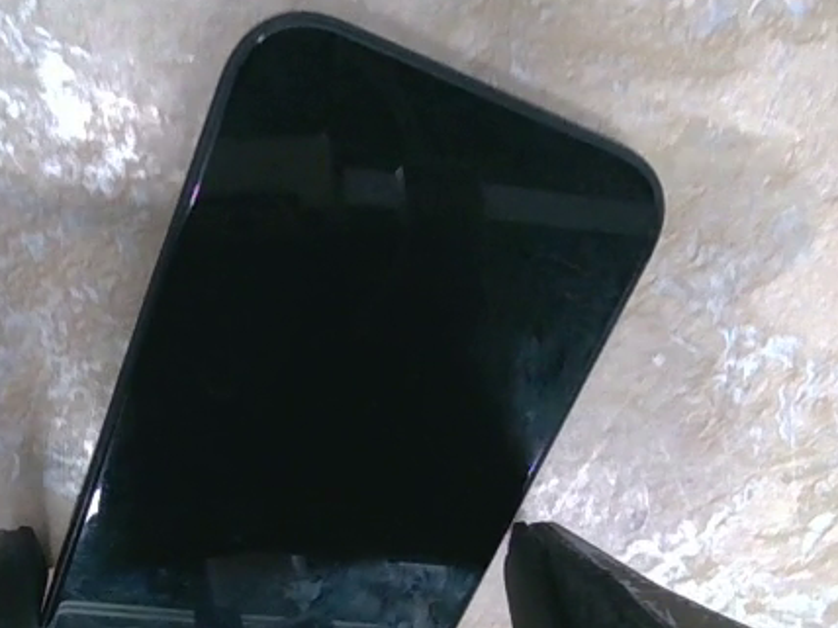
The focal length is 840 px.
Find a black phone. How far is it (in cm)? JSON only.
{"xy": [416, 227], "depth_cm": 12.6}
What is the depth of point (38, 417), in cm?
14.2
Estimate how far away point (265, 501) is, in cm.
14.1
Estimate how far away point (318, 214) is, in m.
0.124
